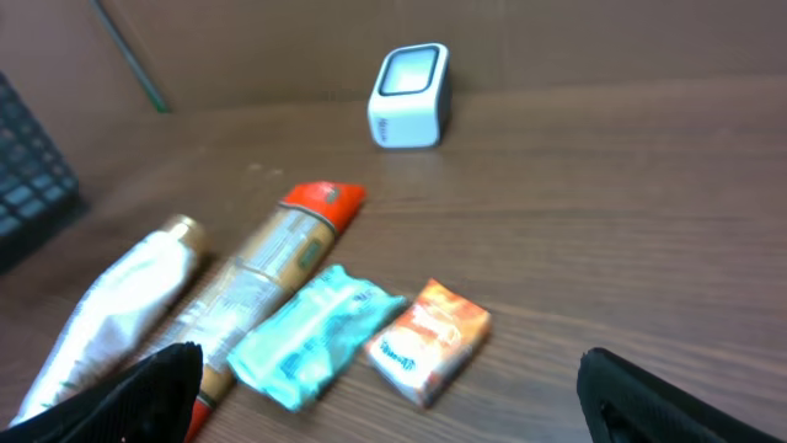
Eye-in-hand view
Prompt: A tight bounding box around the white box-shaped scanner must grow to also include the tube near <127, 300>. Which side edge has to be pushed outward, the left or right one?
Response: left

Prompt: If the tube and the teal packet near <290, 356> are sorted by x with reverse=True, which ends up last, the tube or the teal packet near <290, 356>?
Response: the tube

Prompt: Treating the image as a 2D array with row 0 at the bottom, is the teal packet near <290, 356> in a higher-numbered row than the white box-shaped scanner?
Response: no

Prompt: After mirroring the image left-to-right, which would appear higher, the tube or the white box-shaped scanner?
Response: the white box-shaped scanner

